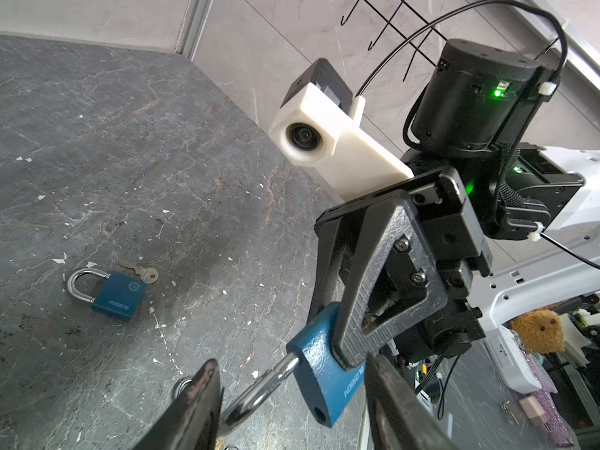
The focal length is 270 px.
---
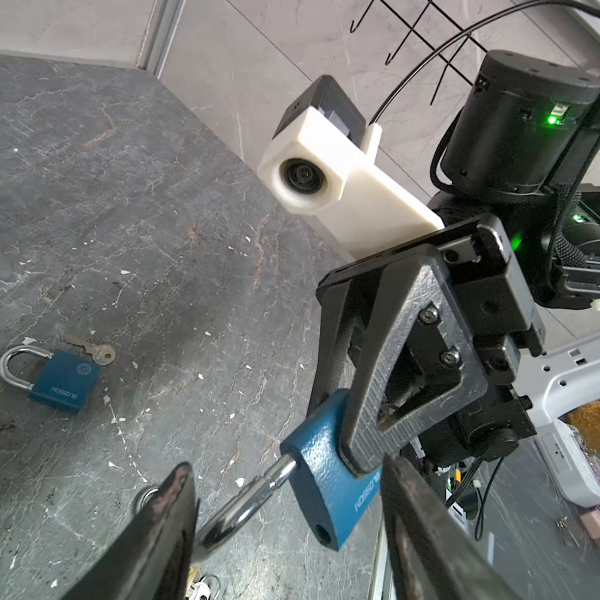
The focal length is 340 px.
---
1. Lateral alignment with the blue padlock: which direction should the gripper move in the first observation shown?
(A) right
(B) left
(B)
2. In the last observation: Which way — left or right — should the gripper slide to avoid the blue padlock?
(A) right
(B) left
(A)
